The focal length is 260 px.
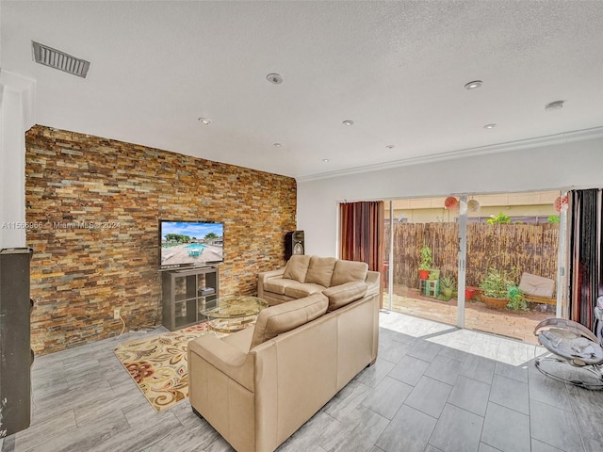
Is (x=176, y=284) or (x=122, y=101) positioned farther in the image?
(x=176, y=284)

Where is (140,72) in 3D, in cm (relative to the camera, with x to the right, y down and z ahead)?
(-119, -114, 190)

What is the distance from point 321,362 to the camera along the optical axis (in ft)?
6.48

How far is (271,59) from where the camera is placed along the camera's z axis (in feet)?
5.77

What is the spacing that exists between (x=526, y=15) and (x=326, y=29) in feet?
3.49

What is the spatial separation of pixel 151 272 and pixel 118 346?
3.33 ft

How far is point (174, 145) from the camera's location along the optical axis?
3.66 m

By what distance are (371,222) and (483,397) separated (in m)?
3.09

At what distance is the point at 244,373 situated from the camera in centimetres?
152

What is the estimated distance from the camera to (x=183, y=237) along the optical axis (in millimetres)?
3959

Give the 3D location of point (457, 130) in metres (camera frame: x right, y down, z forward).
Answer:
(1.83, -1.12, 3.02)

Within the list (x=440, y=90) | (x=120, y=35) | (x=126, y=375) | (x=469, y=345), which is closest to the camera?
(x=120, y=35)

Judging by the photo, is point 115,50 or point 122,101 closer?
point 115,50

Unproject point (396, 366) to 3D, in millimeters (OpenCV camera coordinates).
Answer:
(1038, 1544, 2822)

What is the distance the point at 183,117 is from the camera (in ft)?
8.87

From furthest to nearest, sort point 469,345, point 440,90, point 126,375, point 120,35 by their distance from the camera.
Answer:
1. point 469,345
2. point 126,375
3. point 440,90
4. point 120,35

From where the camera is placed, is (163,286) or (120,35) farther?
(163,286)

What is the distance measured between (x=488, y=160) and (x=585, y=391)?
2802mm

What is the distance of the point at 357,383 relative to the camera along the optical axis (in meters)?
2.49

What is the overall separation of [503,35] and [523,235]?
10.1 feet

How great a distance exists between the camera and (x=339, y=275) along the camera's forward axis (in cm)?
445

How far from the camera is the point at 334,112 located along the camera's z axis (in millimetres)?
2580

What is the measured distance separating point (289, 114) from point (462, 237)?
10.6ft
